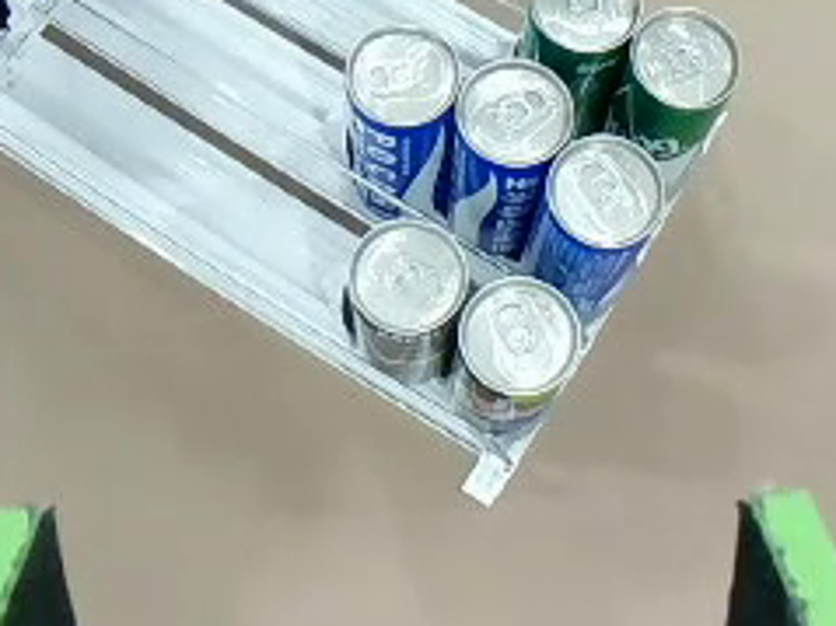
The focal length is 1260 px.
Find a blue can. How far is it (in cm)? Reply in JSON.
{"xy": [603, 190], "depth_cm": 53.4}
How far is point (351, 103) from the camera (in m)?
0.556
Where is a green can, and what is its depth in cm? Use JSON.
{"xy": [582, 19], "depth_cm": 56.8}
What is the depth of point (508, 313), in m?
0.531
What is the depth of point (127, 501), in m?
0.618
